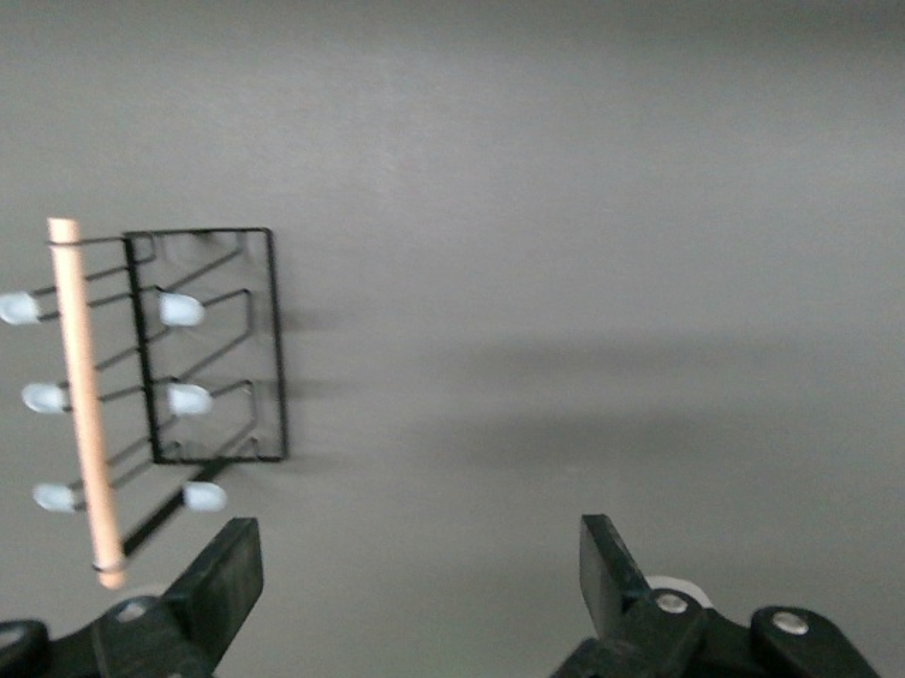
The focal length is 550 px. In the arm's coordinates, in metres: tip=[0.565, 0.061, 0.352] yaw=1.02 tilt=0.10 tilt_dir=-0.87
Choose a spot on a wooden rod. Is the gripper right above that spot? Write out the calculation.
Wooden rod: at (64, 229)
Going straight down, the gripper lands at: (458, 341)
Gap right in the image ≈ -0.220 m
Gap up in the image ≈ 0.103 m
Image right, in the arm's axes = (cos(yaw), sin(yaw)) = (cos(1.02), sin(1.02)) = (0.523, 0.852)
Image up, in the arm's axes = (-sin(yaw), cos(yaw)) = (-0.852, 0.523)
Move = gap right × image right + gap up × image up = -0.220 × (0.523, 0.852) + 0.103 × (-0.852, 0.523) = (-0.203, -0.134) m
Goal = tip + move = (0.565, 0.061) + (-0.203, -0.134) = (0.362, -0.073) m
Distance to move = √((-0.203)² + (-0.134)²) = 0.243 m
Lined up (within 0.02 m)? 0.243 ≥ 0.02, so no
